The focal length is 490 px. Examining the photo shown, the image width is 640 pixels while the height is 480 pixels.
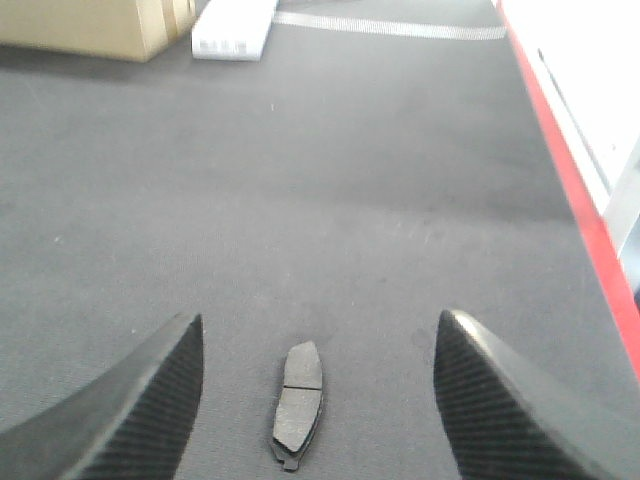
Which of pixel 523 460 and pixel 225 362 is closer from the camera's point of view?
pixel 523 460

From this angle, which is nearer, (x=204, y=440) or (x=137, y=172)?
(x=204, y=440)

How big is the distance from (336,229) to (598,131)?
424 millimetres

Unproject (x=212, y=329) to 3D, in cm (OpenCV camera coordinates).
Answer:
(-10.2, 9.9, 47.0)

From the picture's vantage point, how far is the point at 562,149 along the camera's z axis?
2.510ft

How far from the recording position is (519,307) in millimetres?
504

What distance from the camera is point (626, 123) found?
25.11 inches

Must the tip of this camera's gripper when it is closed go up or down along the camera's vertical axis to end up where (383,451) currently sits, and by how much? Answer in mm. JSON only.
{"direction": "down", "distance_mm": 144}

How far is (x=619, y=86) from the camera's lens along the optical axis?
676 millimetres

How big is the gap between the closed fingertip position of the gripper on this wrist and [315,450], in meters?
0.299

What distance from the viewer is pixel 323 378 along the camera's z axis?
1.419 feet

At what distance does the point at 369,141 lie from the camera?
0.771 meters

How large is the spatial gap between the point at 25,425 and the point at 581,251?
0.610 m

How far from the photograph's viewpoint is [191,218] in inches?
23.77

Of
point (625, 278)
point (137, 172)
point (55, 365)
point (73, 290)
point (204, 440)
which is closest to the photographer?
point (204, 440)

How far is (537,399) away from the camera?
8.0 centimetres

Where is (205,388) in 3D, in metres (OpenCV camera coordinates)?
(-0.097, 0.139, 0.422)

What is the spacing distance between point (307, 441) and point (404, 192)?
37.0cm

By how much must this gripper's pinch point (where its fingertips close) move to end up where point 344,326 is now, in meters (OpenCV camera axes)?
(0.023, 0.068, 0.358)

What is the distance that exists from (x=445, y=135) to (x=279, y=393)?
1.719 ft

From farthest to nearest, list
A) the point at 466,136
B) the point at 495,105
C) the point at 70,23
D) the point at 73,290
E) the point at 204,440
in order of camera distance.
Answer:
the point at 70,23 > the point at 495,105 > the point at 466,136 > the point at 73,290 > the point at 204,440

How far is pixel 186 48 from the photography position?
105.6 cm

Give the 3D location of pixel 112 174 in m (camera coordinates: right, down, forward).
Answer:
(-0.280, -0.068, 0.672)

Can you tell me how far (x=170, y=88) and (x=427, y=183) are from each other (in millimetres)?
507

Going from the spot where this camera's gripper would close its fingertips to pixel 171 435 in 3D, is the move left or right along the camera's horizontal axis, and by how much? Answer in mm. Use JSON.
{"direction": "left", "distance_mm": 29}

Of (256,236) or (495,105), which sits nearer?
(256,236)

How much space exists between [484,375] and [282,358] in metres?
0.373
